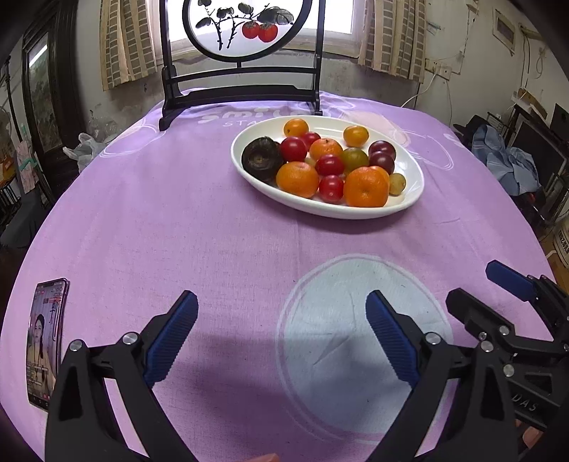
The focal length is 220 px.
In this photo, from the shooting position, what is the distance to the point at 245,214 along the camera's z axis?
225mm

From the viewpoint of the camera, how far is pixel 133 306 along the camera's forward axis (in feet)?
0.499

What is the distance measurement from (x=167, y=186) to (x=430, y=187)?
379 mm

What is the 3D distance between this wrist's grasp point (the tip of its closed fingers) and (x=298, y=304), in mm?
42

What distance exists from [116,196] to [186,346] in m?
0.235

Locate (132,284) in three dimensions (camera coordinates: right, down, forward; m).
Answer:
(-0.138, 0.047, 0.166)

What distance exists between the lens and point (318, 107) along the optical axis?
39.9cm

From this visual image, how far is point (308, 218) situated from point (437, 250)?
154 mm

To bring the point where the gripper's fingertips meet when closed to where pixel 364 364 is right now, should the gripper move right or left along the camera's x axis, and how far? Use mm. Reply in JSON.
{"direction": "right", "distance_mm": 61}

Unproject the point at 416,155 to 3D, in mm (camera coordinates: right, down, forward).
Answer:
(247, -143, 324)

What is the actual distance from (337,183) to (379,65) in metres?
0.835

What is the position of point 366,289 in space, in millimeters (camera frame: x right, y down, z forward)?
(73, 47, 173)

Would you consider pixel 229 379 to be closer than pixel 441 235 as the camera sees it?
Yes

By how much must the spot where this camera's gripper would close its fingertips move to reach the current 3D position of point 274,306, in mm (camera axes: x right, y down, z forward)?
(-5, 21, 33)

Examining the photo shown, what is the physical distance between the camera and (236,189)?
251mm

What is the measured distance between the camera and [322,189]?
21.8 centimetres

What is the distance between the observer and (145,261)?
0.598 ft

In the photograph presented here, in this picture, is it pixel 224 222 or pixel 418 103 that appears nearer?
pixel 224 222

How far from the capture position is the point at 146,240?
199 millimetres

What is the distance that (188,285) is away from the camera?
0.559 feet

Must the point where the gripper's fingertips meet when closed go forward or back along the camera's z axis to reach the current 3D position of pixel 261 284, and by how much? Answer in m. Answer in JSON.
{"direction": "forward", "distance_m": 0.045}

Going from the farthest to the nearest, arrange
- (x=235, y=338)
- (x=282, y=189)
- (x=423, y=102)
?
1. (x=423, y=102)
2. (x=282, y=189)
3. (x=235, y=338)

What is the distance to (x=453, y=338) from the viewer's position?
135mm

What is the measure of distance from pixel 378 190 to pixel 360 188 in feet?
0.060

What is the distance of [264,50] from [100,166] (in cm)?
38.8

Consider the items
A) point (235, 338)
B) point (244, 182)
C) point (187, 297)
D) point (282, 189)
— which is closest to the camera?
point (187, 297)

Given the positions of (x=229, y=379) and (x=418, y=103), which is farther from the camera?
(x=418, y=103)
